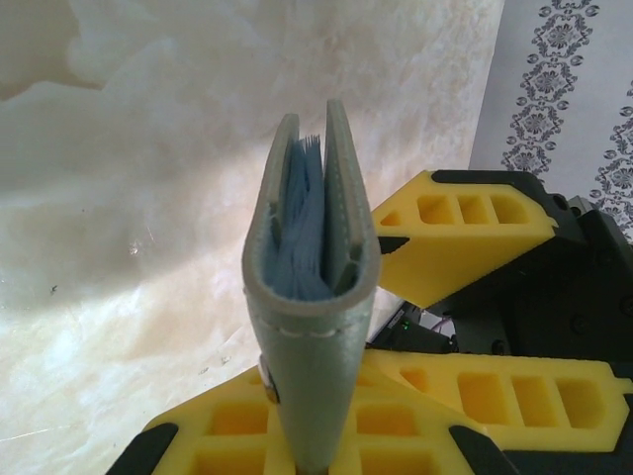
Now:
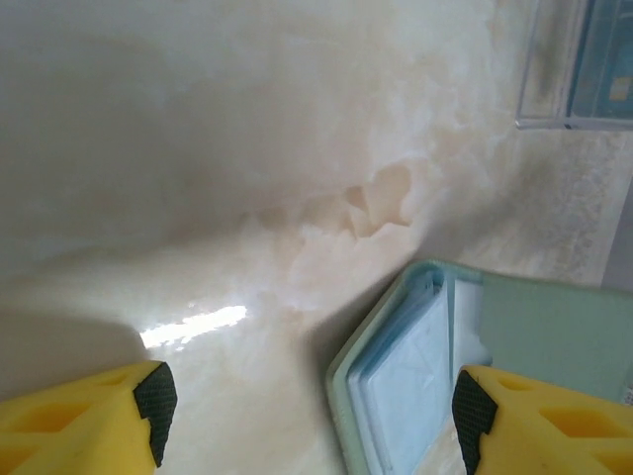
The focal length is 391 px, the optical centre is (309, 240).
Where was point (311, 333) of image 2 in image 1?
out of view
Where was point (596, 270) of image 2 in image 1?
[459, 157]
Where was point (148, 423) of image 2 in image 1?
on the gripper
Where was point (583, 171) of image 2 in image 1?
[422, 43]
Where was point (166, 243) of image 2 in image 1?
out of view
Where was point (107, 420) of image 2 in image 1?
on the gripper
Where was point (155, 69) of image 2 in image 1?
out of view
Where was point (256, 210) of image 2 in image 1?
out of view
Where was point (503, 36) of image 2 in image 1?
out of view
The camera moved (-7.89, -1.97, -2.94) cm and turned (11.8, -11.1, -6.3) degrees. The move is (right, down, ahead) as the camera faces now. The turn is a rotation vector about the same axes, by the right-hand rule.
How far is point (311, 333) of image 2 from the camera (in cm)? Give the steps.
Match in image 1: out of view, so can't triangulate
Estimated depth ≈ 13.9 cm
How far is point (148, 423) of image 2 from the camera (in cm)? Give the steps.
Match in image 1: it moves with the camera, so can't triangulate
Estimated depth ≈ 8.1 cm
